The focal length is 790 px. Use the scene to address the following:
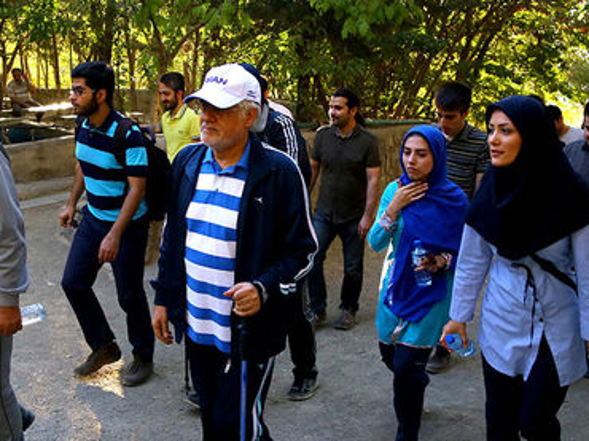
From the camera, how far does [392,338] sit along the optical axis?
3.94m

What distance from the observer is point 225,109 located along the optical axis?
3.03m

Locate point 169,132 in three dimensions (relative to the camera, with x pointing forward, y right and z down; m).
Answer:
(5.94, -0.95, -0.66)

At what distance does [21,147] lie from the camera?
1121 centimetres

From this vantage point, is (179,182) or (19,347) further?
(19,347)

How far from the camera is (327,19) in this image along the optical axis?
9589mm

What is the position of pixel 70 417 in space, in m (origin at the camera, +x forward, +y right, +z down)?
(4.50, -1.31, 1.15)

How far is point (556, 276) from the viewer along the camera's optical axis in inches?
127

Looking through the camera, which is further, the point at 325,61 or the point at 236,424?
the point at 325,61

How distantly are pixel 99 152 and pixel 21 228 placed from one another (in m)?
1.38

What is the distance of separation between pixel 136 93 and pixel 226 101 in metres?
18.2

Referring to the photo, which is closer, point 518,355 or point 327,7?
point 518,355

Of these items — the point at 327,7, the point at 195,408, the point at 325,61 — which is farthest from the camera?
the point at 325,61

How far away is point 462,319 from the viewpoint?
3445 mm

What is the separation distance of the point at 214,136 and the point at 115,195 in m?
1.91

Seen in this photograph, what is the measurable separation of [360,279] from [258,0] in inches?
178

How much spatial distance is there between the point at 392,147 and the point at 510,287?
651 cm

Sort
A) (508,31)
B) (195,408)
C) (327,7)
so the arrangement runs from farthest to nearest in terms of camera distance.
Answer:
1. (508,31)
2. (327,7)
3. (195,408)

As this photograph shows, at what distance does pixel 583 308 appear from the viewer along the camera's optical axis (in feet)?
10.5

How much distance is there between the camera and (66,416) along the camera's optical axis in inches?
178

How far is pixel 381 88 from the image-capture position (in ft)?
37.0

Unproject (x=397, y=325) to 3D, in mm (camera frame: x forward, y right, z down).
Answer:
(3942, 510, 524)

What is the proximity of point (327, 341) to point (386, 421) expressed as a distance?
4.31ft
